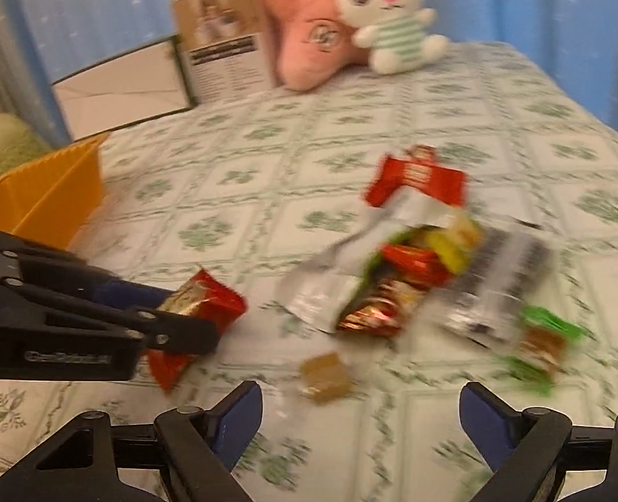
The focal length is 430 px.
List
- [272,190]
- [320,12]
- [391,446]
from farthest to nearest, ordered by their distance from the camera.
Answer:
1. [320,12]
2. [272,190]
3. [391,446]

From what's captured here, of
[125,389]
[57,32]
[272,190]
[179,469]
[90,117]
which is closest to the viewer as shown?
[179,469]

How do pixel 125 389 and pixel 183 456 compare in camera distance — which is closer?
pixel 183 456

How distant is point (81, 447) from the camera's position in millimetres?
75

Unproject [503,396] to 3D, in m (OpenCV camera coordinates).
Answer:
(0.080, 0.060, 0.160)

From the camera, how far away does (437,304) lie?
211 millimetres

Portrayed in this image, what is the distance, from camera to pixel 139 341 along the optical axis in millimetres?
160

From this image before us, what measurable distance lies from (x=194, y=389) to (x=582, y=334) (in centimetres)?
19.2

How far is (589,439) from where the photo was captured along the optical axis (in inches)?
2.74

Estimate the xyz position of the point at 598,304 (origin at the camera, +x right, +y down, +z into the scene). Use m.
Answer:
(0.145, 0.025, 0.182)

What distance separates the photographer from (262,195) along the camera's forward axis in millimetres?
342

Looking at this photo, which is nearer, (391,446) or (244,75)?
(391,446)

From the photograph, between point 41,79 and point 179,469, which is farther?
point 41,79

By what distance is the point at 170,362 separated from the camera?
0.200 m

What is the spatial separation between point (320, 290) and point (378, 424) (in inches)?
3.07

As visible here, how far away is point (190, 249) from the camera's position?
0.306 m

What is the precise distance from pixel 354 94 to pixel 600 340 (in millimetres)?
397

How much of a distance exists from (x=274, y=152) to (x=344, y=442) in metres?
0.293

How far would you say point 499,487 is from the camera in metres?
0.058

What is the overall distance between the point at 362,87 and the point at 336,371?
1.348 feet

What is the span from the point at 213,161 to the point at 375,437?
0.326 m

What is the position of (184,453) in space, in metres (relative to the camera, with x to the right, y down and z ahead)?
(-0.024, 0.037, 0.073)

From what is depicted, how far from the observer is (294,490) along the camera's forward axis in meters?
0.151
